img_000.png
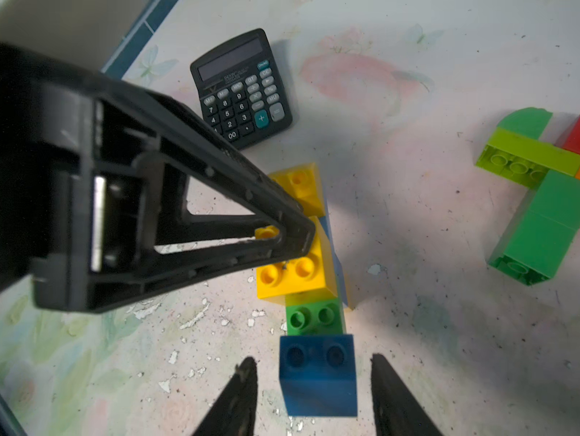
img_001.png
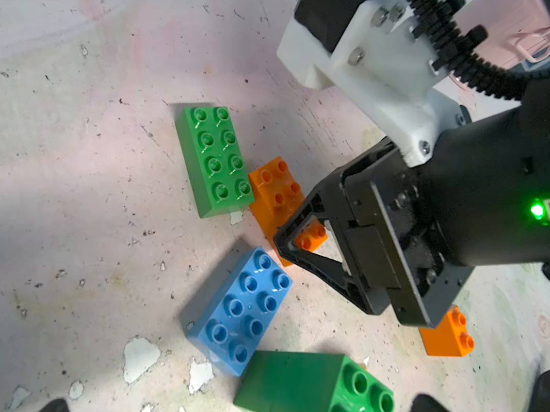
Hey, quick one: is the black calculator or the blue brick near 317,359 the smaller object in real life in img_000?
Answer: the blue brick
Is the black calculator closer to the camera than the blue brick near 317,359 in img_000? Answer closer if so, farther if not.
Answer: farther
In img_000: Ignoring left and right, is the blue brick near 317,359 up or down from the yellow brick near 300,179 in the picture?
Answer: down
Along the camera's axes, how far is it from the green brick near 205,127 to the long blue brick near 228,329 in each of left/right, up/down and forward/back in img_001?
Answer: right 0.016 m, then down 0.108 m, then back 0.032 m
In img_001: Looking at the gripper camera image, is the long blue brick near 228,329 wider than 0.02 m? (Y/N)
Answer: Y
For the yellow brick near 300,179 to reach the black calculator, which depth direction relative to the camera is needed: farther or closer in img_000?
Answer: farther
